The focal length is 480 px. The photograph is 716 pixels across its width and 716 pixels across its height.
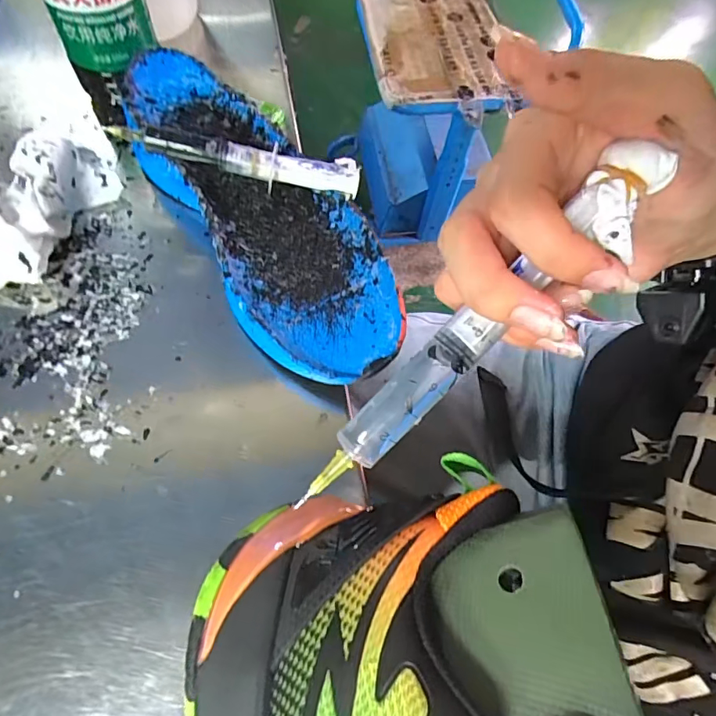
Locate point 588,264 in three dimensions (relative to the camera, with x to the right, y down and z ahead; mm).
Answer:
(69, -28, 144)

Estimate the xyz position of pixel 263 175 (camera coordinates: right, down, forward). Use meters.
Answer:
(-0.060, -0.115, 0.304)

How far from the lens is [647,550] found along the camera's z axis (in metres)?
0.27

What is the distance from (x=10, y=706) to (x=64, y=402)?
0.14 meters

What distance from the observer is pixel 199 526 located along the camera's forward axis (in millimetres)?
249

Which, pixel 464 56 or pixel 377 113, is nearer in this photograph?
pixel 464 56

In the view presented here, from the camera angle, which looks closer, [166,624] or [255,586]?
[255,586]

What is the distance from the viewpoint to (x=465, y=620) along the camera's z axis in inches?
6.12

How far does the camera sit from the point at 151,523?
9.72 inches

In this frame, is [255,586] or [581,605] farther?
[255,586]

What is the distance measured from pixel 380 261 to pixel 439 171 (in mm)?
784

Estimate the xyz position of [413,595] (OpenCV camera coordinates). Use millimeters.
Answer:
(18, 77, 155)

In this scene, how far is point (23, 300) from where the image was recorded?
0.29 m

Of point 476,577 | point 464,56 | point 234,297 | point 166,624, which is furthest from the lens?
point 464,56

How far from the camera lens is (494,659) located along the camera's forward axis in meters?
0.15

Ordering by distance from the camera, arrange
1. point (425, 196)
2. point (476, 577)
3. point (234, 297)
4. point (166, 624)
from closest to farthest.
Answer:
point (476, 577) → point (166, 624) → point (234, 297) → point (425, 196)

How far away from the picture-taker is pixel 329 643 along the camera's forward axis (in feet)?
0.50

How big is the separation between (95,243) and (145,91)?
11.4 centimetres

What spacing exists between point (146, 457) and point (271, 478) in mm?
68

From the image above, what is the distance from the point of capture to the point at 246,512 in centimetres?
25.6

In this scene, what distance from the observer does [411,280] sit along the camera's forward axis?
122.9cm

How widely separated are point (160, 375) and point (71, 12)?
9.25 inches

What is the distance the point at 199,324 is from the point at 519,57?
22.6cm
